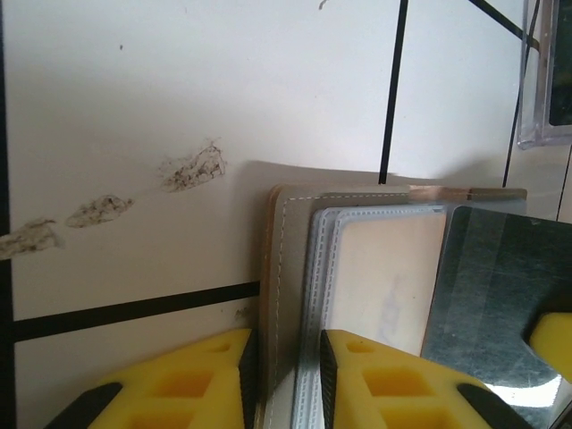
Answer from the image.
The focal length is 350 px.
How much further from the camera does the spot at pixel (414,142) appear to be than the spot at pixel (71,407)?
~6.7 centimeters
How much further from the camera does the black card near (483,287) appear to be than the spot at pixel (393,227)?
~2.5 centimeters
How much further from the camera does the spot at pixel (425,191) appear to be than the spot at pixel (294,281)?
~2.8 centimeters
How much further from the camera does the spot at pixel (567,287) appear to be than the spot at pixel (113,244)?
~5.9 centimeters
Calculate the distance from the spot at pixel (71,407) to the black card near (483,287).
~13.3 centimeters
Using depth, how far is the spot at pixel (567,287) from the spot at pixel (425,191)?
~6.6 centimeters
